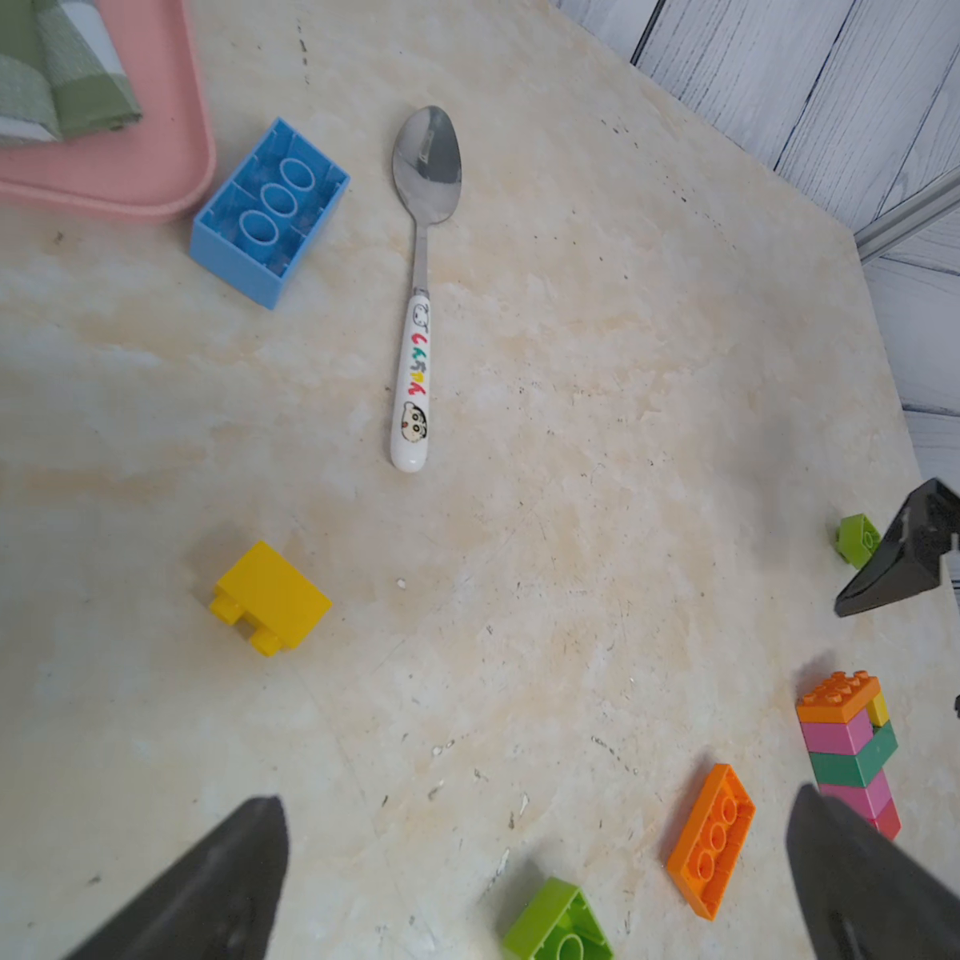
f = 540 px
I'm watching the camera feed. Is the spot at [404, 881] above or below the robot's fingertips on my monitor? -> below
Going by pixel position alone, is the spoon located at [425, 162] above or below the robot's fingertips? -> above
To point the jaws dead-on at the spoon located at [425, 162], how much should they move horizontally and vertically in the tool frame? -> left 0.050 m / up 0.112 m
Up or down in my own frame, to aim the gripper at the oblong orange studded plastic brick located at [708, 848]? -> down
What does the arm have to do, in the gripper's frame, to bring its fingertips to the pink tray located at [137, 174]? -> left 0.142 m / up 0.101 m / forward 0.164 m
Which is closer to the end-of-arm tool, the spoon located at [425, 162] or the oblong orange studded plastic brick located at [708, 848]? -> the oblong orange studded plastic brick
